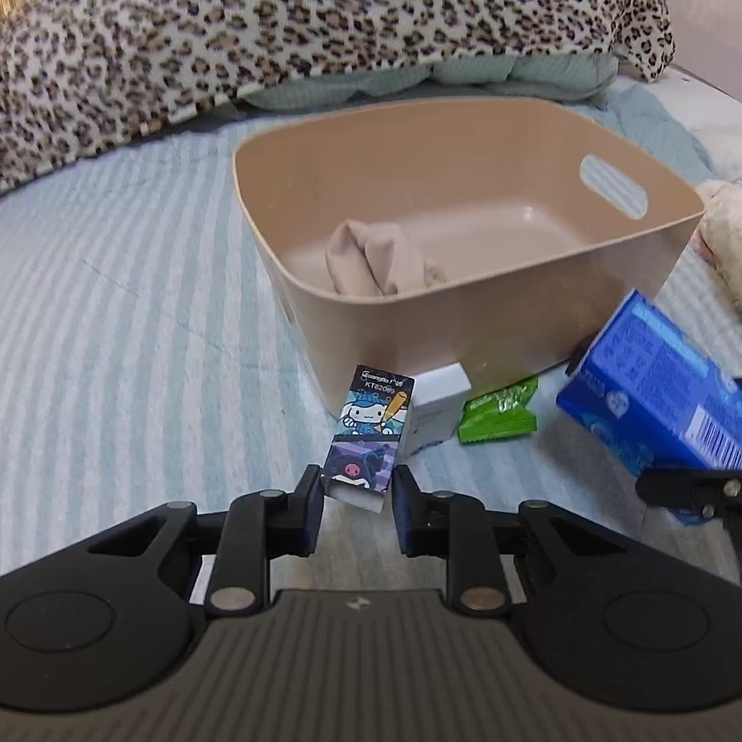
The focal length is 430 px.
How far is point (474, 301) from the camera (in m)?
0.17
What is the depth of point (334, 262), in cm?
24.3
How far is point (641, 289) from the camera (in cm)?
23.3
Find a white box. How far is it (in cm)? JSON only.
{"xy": [438, 406], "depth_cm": 19.5}
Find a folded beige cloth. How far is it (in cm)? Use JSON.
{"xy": [375, 257], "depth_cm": 23.6}
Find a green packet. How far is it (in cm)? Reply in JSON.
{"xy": [498, 408], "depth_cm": 22.9}
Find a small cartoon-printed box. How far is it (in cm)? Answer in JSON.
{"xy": [368, 437], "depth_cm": 14.8}
